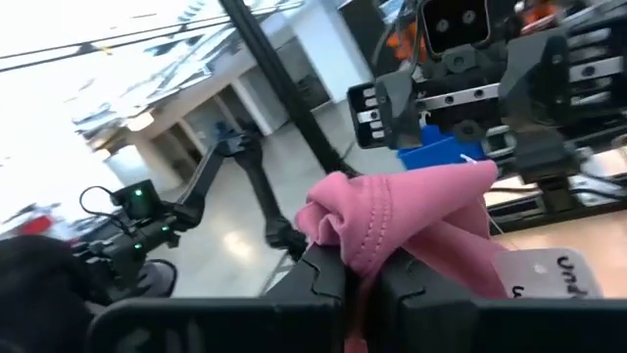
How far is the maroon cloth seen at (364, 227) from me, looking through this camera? Approximately 0.080 meters.
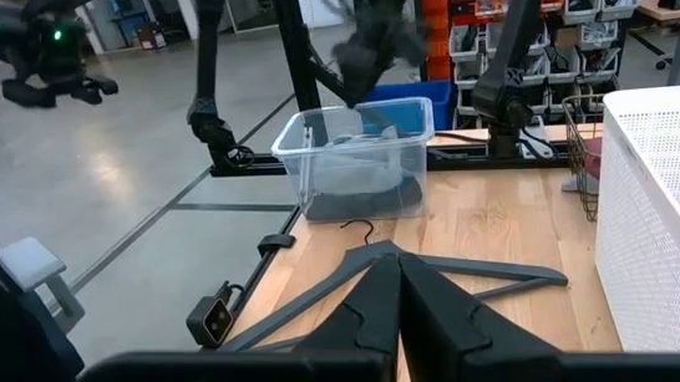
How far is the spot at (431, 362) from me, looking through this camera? Approximately 0.071 meters.
